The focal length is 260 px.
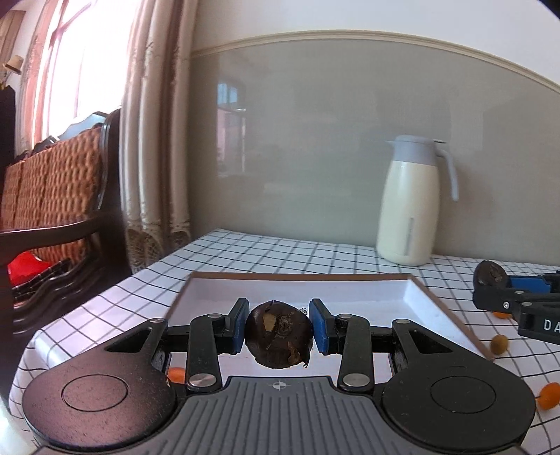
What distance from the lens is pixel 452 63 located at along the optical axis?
44.7 cm

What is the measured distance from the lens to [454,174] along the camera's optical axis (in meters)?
0.457

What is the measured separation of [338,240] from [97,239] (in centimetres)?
70.3

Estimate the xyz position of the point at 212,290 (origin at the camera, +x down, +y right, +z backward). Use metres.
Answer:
(0.069, -0.097, -0.362)

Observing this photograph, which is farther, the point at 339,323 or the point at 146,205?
the point at 146,205

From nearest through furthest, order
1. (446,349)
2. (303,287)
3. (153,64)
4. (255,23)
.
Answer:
(446,349), (303,287), (153,64), (255,23)

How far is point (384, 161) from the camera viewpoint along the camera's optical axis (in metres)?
0.583

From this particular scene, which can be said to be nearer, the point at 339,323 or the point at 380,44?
the point at 339,323

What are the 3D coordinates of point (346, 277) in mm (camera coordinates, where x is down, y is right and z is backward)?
(51, 97, -373)

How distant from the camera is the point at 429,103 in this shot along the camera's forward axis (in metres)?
0.505

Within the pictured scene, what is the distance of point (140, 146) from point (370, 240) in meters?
0.652

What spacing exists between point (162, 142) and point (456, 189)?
2.429 feet

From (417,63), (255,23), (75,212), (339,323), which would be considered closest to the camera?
(339,323)

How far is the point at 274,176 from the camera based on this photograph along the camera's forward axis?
67.4cm

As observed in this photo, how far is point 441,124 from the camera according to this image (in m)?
0.511

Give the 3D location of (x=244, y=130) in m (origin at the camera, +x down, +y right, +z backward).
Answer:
(-0.304, -0.098, -0.663)

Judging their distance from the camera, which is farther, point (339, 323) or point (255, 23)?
point (255, 23)

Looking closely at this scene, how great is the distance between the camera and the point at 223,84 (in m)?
0.640

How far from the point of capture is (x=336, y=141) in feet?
1.983

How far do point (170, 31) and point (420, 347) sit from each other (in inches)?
34.18

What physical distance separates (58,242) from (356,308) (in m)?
0.692

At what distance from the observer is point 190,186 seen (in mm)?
754

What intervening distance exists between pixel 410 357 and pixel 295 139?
638 millimetres
